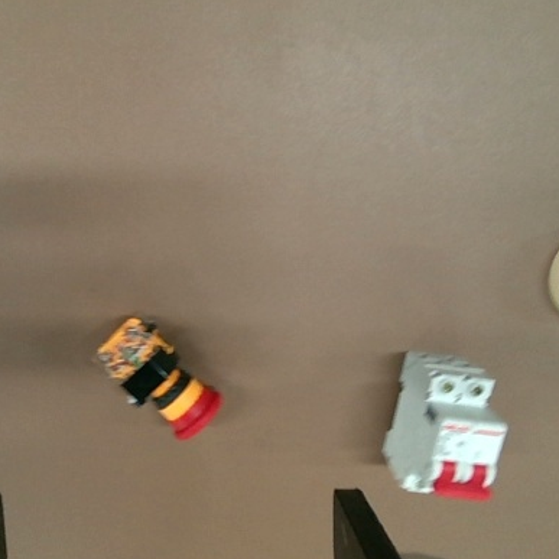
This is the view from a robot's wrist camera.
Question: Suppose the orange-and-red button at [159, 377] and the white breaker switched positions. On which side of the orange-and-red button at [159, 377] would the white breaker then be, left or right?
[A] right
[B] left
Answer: [B] left

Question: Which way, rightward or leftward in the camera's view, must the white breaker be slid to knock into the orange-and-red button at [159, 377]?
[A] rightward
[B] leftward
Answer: [B] leftward

